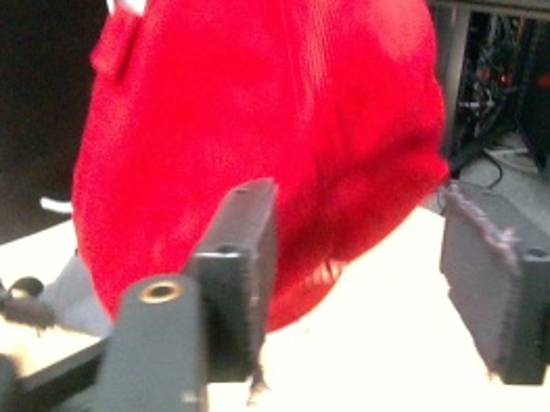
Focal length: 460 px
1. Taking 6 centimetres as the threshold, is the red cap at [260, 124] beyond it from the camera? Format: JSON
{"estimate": true}
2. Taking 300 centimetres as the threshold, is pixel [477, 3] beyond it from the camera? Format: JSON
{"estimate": false}
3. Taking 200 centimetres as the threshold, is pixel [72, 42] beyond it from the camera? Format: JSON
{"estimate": false}
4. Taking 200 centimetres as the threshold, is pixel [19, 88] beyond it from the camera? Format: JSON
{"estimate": false}
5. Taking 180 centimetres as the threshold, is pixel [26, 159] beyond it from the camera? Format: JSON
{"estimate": false}
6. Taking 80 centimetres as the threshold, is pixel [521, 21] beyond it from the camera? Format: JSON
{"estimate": true}
